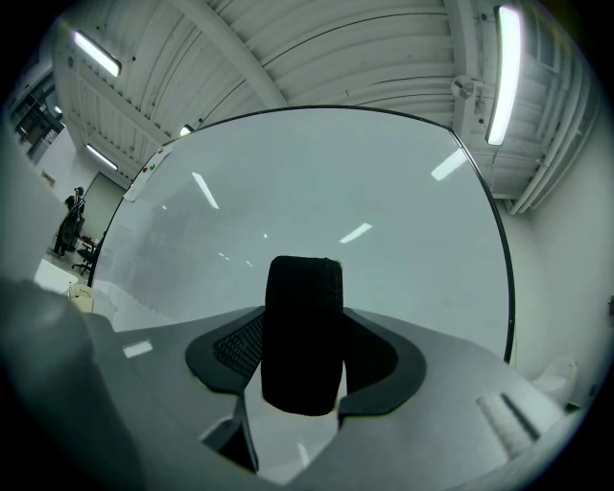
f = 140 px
Q1. Based on this photo, what's the distance between the spot at x=270, y=113 and the point seen at x=302, y=332, in millimeters?
A1. 456 mm

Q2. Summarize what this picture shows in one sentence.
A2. A fisheye view shows a gripper holding a black object in front of a large whiteboard, in a room with a white ceiling and bright lights.

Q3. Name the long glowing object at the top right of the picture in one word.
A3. Light

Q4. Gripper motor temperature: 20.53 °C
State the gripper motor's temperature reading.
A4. The gripper motor temperature is 20.53 °C.

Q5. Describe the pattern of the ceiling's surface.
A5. The ceiling has a ribbed pattern of parallel ridges.

Q6. quick q: the point seen at x=302, y=332 under 200 mm from the cam? True or false?
A6. True

